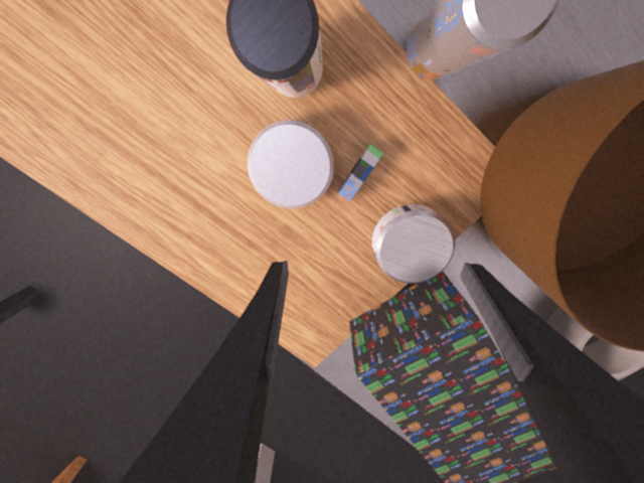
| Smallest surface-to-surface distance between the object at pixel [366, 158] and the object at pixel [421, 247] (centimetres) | 4 cm |
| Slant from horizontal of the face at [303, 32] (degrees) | 0° |
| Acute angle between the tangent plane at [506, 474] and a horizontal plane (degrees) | 0° |
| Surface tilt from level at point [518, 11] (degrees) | 0° |
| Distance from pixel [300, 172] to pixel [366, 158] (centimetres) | 7 cm |
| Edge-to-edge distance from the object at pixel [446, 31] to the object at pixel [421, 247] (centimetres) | 12 cm |
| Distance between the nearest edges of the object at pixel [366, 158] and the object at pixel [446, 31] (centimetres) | 7 cm |
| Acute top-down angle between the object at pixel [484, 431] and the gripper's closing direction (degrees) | 55° |
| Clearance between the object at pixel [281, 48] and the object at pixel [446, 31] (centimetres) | 8 cm |
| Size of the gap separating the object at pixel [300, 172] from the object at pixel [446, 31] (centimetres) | 10 cm |
